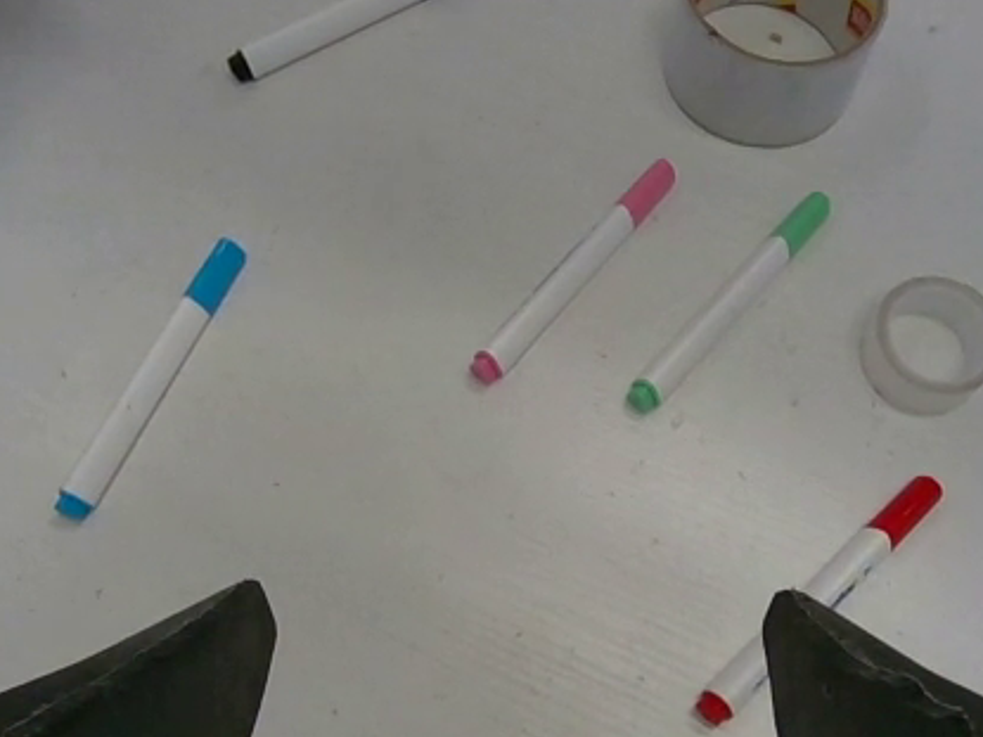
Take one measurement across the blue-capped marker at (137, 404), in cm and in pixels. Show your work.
True size ≈ 12.3 cm
Edges: (68, 515), (238, 244)
Size in pixels = sqrt((238 - 68)^2 + (515 - 244)^2) = 320 px
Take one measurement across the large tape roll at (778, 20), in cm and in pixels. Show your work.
True size ≈ 7.6 cm
Edges: (677, 12), (867, 52)
Size in pixels = sqrt((867 - 677)^2 + (52 - 12)^2) = 194 px
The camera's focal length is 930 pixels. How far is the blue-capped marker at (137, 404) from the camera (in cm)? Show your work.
Distance = focal length * true size / size in pixels = 930 * 12.3 / 320 = 35.7 cm
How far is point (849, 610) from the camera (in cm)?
33.3
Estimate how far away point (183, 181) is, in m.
0.382
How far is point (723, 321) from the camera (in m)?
0.363
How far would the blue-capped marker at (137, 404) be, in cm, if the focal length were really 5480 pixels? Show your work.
Distance = focal length * true size / size in pixels = 5480 * 12.3 / 320 = 210.6 cm
